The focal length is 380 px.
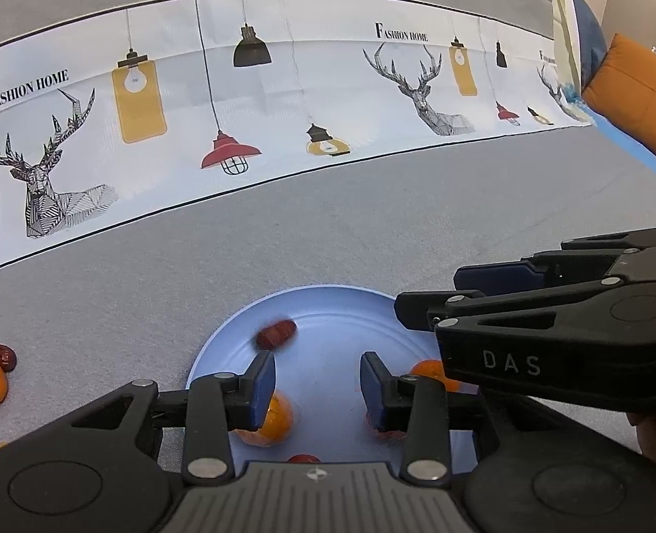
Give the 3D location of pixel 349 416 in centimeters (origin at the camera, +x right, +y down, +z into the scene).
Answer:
(1.5, 10.3, 24.1)

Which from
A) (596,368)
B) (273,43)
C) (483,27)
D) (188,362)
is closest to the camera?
(596,368)

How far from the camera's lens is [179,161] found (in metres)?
0.436

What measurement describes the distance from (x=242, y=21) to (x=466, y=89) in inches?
18.97

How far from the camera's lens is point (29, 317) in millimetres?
262

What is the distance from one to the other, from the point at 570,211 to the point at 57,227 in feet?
2.304

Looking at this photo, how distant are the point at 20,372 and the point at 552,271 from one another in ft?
1.245

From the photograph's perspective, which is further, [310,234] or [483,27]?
[483,27]

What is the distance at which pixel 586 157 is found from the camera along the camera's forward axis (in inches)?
26.74

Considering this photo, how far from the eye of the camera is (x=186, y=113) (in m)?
0.445

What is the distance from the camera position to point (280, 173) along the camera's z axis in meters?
0.461

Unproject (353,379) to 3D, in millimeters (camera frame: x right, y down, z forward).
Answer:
(19, 82, 262)

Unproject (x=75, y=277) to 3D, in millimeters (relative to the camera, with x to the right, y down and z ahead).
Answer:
(-245, 10, 305)

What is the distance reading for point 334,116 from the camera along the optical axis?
546mm

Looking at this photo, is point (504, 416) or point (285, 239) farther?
point (285, 239)

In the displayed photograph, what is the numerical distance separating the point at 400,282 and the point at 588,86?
1.375 metres

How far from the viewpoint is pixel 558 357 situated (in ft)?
0.263

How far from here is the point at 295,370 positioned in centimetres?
26.3

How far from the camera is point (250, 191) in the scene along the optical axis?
425 millimetres

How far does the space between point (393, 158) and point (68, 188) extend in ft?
1.455

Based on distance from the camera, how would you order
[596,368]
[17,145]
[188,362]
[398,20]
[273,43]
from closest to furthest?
[596,368] < [188,362] < [17,145] < [273,43] < [398,20]

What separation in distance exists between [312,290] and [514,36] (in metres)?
0.919

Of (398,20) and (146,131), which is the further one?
(398,20)
